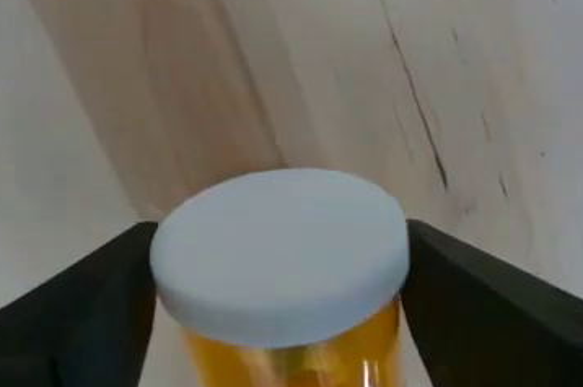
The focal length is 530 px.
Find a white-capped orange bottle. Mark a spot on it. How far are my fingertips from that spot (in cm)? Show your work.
Where the fingertips would meet: at (276, 240), depth ~ 10.9 cm
White-capped orange bottle: at (279, 251), depth ~ 8.6 cm
Forward = object depth - fingertip depth = 8.6 - 10.9 = -2.3 cm
Right of the fingertips ~ -0.2 cm
Down from the fingertips ~ -0.2 cm
Straight-line distance = sqrt(forward**2 + right**2 + down**2) = sqrt((-2.3)**2 + (-0.2)**2 + (-0.2)**2) = 2.3 cm
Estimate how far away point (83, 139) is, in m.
0.111
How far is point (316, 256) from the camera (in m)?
0.084
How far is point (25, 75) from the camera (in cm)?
10.6
